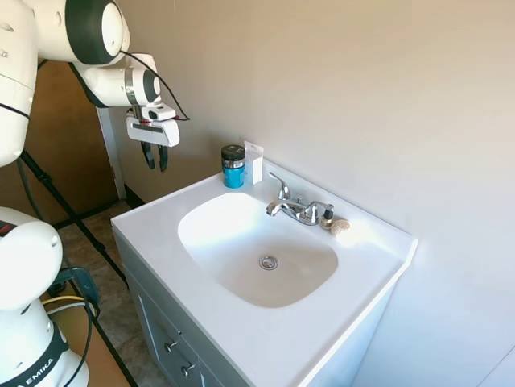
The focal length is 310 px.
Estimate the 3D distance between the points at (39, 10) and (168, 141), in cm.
53.5
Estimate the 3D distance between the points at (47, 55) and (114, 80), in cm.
36.5
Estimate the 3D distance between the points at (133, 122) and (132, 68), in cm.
21.7
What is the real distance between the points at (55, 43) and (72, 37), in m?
0.029
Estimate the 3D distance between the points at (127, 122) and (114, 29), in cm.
60.8
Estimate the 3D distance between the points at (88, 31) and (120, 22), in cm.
5.1
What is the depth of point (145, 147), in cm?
100.9
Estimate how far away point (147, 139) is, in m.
0.973
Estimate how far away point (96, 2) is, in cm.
40.1
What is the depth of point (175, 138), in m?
0.930
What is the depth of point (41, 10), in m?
0.391
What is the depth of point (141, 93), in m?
0.798
